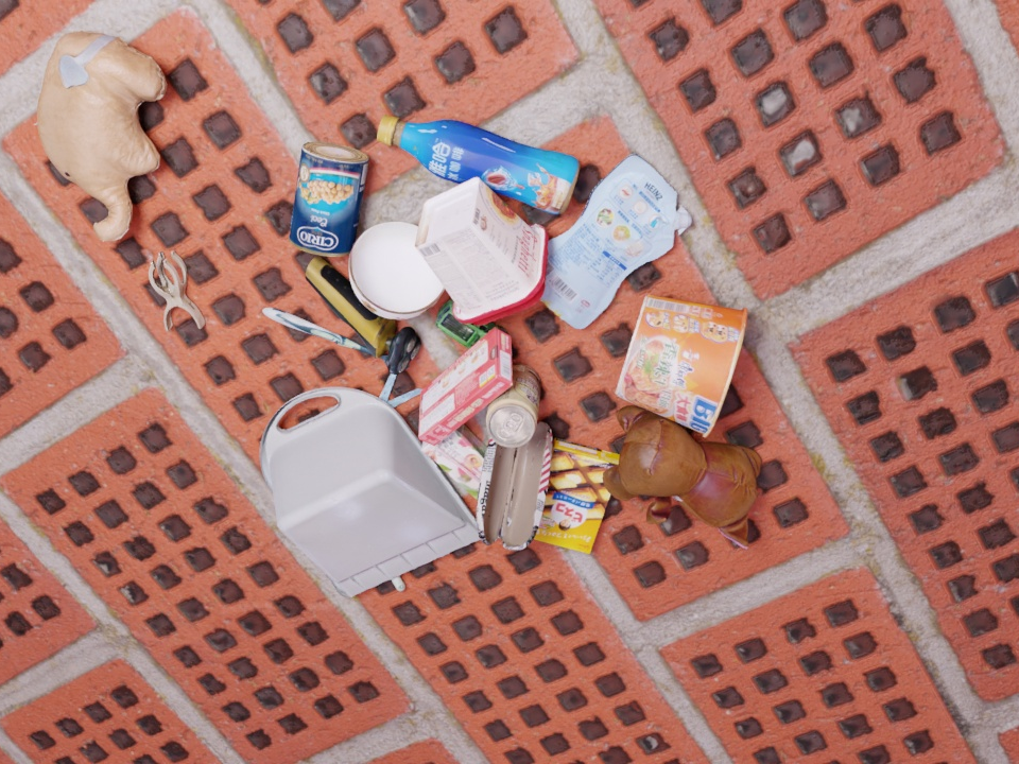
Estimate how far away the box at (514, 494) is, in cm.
116.8
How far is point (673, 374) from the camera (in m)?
1.028
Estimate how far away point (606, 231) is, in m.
1.070
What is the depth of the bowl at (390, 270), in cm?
111.2
